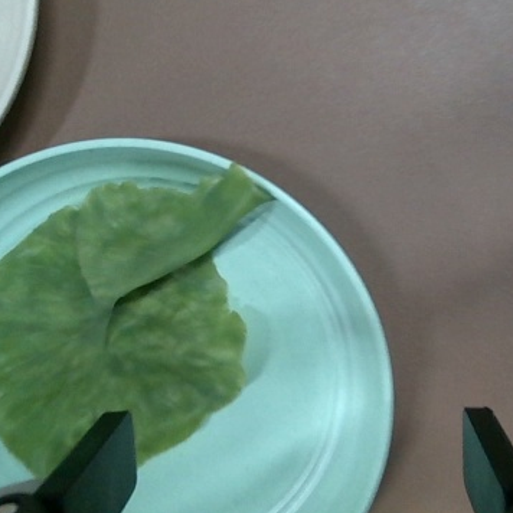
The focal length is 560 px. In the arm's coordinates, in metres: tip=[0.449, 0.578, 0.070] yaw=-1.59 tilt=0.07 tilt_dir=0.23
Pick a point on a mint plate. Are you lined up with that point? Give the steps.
Mint plate: pixel (320, 371)
Spot straight below the gripper: (309, 358)
Gap right in the picture ≈ 0.004 m
Gap up in the picture ≈ -0.005 m
Picture right, in the arm's axes = (cos(yaw), sin(yaw)) = (cos(-1.59), sin(-1.59)) = (-0.019, -1.000)
Picture up, in the arm's axes = (-sin(yaw), cos(yaw)) = (1.000, -0.019)
Move = gap right × picture right + gap up × picture up = 0.004 × (-0.019, -1.000) + (-0.005) × (1.000, -0.019) = (-0.005, -0.004) m
Target = tip + move = (0.449, 0.578) + (-0.005, -0.004) = (0.444, 0.574) m
Length of the move = √((-0.005)² + (-0.004)²) = 0.006 m
Lined up (within 0.02 m)? 0.006 < 0.02, so yes
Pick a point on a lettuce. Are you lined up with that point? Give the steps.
Lettuce: pixel (103, 319)
Spot straight below the gripper: (309, 358)
Gap right in the picture ≈ -0.076 m
Gap up in the picture ≈ 0.018 m
Picture right, in the arm's axes = (cos(yaw), sin(yaw)) = (cos(-1.59), sin(-1.59)) = (-0.019, -1.000)
Picture up, in the arm's axes = (-sin(yaw), cos(yaw)) = (1.000, -0.019)
Move = gap right × picture right + gap up × picture up = -0.076 × (-0.019, -1.000) + 0.018 × (1.000, -0.019) = (0.019, 0.076) m
Target = tip + move = (0.449, 0.578) + (0.019, 0.076) = (0.468, 0.654) m
Length of the move = √(0.019² + 0.076²) = 0.078 m
Lined up (within 0.02 m)? 0.078 ≥ 0.02, so no
